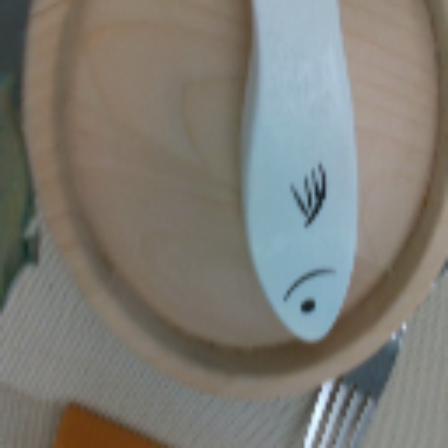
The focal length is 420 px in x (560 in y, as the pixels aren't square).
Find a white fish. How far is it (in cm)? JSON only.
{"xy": [302, 159], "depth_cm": 12.0}
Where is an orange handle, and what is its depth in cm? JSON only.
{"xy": [106, 432], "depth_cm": 17.9}
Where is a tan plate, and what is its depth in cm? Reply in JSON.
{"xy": [124, 194], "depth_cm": 13.7}
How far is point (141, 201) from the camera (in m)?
0.138
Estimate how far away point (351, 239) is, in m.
0.130
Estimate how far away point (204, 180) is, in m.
0.136
